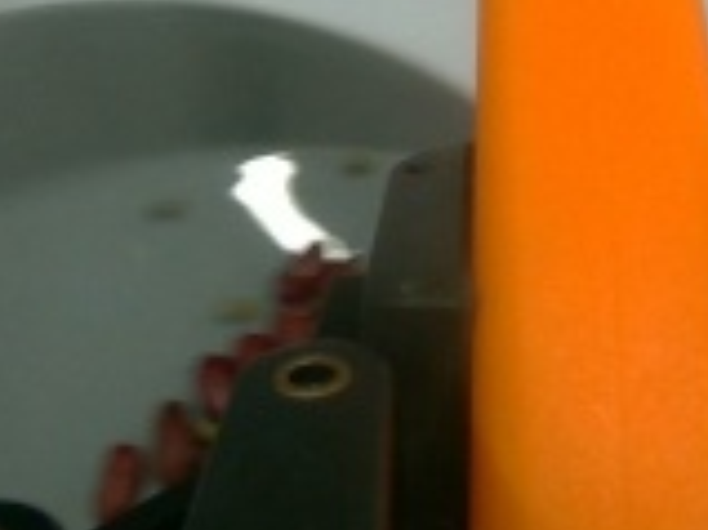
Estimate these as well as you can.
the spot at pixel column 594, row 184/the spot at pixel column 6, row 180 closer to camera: the spot at pixel column 594, row 184
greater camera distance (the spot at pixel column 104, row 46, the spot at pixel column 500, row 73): the spot at pixel column 104, row 46
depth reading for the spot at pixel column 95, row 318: 21 cm
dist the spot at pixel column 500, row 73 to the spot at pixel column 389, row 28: 16 cm
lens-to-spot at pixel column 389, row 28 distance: 24 cm
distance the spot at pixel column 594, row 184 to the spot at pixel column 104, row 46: 20 cm
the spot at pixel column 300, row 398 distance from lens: 7 cm
